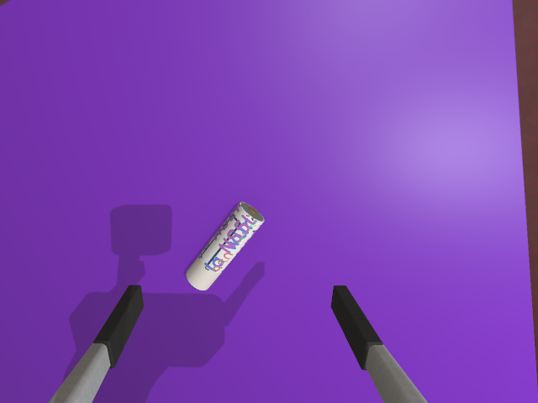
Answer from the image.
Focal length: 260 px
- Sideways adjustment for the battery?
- 0.8 centimetres to the left
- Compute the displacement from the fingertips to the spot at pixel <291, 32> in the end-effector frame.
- 3.1 centimetres to the right, 12.4 centimetres up, 7.8 centimetres forward
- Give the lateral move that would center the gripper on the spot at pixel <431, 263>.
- 14.5 centimetres to the right
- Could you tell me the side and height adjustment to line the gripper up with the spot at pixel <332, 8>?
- 5.3 centimetres to the right, 13.5 centimetres up
